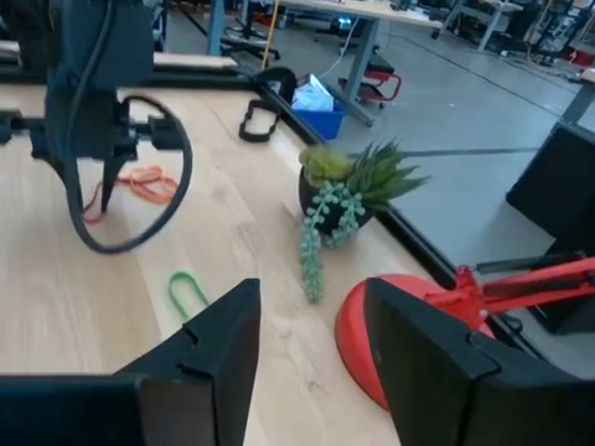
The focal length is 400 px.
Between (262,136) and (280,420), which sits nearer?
(280,420)

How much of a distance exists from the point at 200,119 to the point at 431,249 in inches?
15.30

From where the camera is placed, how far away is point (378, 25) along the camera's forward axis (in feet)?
9.301

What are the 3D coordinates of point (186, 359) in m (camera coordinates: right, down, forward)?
(-0.017, 0.021, 0.061)

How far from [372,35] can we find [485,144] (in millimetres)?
1218

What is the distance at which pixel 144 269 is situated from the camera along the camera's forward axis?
360mm

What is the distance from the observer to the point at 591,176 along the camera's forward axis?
2140 mm

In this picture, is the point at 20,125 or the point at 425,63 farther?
the point at 425,63

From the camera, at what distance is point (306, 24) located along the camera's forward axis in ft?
14.378

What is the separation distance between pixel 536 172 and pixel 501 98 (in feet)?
7.500

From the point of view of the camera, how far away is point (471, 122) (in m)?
3.528

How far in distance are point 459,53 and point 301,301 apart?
5.843 meters

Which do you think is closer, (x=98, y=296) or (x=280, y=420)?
(x=280, y=420)

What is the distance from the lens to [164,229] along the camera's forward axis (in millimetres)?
407

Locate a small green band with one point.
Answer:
(185, 291)

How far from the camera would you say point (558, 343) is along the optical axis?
5.492 feet

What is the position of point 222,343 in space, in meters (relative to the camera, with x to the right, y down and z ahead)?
(-0.013, 0.021, 0.068)

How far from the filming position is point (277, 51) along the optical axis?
3553 millimetres
